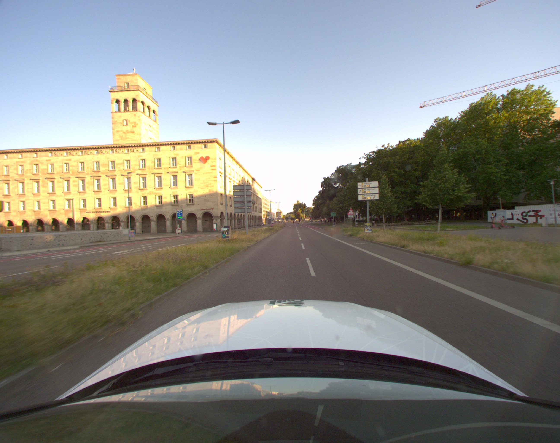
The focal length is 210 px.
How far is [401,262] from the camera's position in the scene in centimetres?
770

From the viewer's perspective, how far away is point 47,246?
2080cm

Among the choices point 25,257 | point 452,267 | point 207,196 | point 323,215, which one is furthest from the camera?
point 323,215

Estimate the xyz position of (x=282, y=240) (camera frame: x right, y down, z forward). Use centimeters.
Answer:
(-15, 170, 1798)

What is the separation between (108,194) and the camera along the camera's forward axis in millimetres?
47169

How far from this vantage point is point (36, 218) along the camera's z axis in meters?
47.9

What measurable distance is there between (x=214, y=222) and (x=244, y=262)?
132 feet

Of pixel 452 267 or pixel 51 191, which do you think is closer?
pixel 452 267

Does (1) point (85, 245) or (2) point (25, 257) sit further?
(1) point (85, 245)

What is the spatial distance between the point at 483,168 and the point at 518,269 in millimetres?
44939

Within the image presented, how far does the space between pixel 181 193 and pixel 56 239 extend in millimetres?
26000

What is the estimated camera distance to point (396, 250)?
35.8 ft

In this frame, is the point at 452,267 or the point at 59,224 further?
the point at 59,224

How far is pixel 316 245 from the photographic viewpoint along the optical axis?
526 inches

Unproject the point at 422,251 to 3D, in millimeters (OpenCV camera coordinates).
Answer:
(6134, 1381, 9284)

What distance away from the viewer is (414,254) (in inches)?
376

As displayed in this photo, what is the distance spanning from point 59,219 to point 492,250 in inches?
2789

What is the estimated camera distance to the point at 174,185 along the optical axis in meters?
49.2

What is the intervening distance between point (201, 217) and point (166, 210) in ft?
26.5

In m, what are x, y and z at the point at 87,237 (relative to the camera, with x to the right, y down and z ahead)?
(-23.33, 2.02, 24.91)

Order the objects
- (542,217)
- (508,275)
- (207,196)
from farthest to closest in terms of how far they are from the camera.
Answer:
(207,196)
(542,217)
(508,275)

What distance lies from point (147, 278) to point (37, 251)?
21742 mm

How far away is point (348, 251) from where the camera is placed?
1080cm
